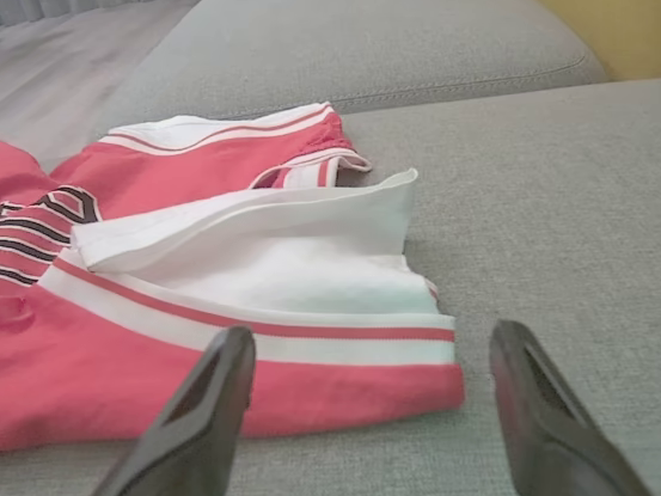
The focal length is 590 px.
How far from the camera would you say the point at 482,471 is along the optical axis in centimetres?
16.1

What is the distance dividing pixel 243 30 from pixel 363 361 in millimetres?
648

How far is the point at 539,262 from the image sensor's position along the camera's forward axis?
0.759ft

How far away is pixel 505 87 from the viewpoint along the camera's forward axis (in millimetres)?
573

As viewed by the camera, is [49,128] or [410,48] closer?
[410,48]

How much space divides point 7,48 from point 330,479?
336.2cm

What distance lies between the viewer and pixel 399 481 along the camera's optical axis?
163 millimetres

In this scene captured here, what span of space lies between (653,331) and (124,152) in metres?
0.31

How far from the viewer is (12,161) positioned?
0.35 metres

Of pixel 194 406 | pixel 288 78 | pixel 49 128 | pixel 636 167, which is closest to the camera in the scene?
pixel 194 406

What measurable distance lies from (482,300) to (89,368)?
0.14 meters

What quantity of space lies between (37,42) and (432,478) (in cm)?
337.1

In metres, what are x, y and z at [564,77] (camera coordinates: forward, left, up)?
(0.577, -0.229, 0.167)

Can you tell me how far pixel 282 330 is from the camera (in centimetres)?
19.3

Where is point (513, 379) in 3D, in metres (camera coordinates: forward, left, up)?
(0.092, -0.030, -0.021)

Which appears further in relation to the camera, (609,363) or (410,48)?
(410,48)

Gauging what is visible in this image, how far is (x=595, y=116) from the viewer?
351mm

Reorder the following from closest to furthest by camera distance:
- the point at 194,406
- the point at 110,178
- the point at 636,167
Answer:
the point at 194,406 < the point at 636,167 < the point at 110,178

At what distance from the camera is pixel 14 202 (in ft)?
1.06

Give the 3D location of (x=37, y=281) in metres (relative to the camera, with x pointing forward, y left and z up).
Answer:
(0.238, 0.115, -0.014)

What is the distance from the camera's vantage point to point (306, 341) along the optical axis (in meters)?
0.19

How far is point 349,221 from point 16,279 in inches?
5.68
